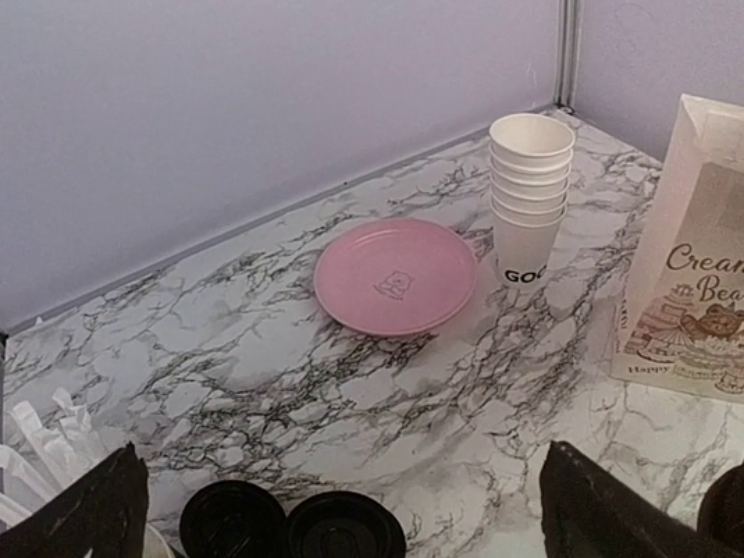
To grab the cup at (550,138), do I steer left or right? Right for the cup at (550,138).
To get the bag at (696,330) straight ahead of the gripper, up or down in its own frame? The gripper should go down.
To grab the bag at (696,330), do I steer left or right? Right for the bag at (696,330).
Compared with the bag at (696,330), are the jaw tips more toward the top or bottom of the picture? The jaw tips are nearer the bottom of the picture than the bag at (696,330).
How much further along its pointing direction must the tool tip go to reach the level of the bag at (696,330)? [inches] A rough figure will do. I'd say 8 inches.
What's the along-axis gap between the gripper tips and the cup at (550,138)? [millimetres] Estimated 391 millimetres.
